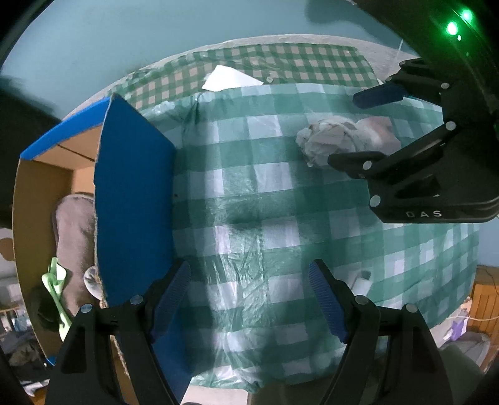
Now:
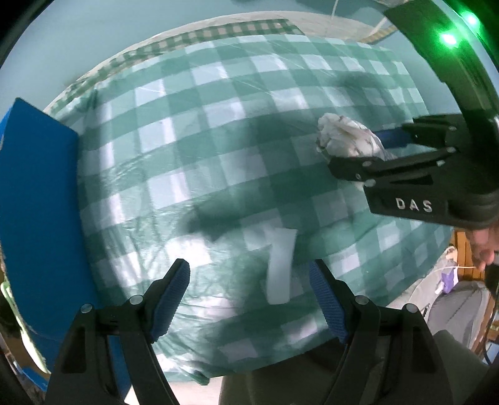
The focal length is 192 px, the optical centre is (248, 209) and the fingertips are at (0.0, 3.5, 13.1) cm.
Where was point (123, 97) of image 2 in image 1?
[232, 122]
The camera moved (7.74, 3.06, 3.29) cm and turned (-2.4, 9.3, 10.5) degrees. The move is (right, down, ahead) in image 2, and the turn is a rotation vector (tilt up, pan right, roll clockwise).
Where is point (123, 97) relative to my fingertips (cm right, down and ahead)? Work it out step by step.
In image 1: (232, 122)
Lens distortion: too large to triangulate
Depth by eye ≈ 15.7 cm
Right of the camera ≈ -14.5 cm
Down from the camera ≈ -13.0 cm
Offset = (right, down, depth) - fingertips = (-14.5, -13.0, 15.7) - (0.0, 3.5, 13.1) = (-14.5, -16.5, 2.6) cm
Would closing now pinch that exact spot? no
